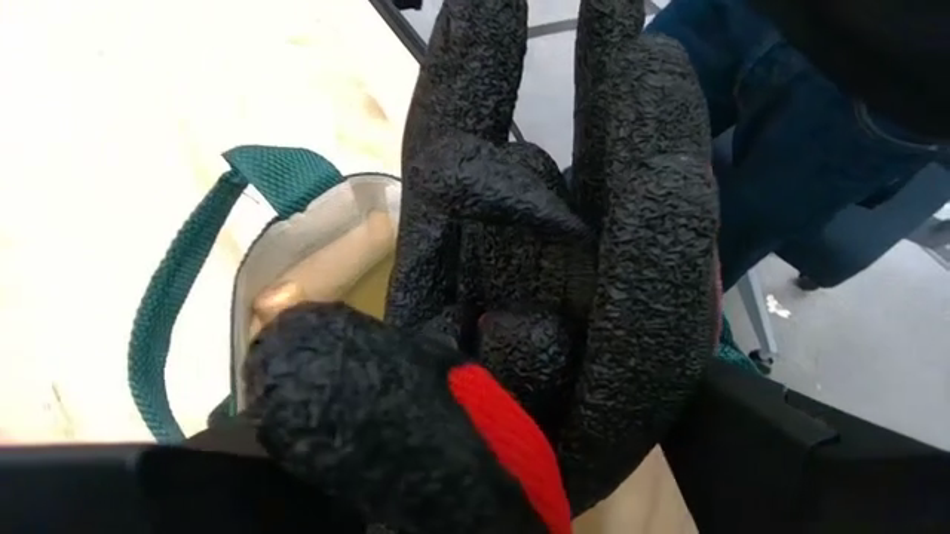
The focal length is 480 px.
If the end effector should aim straight at the gardening bag near (319,223), what in-plane move is needed? Answer in a sentence. Answer: For the TCP to aim directly at the gardening bag near (319,223), the required in-plane correction is 6.4 cm left and 1.6 cm up.
How far to go forward till I'm level with the gardening bag near (319,223)? Answer in a sentence. Answer: The approach depth from the fingertips to the gardening bag near (319,223) is about 6.0 cm.
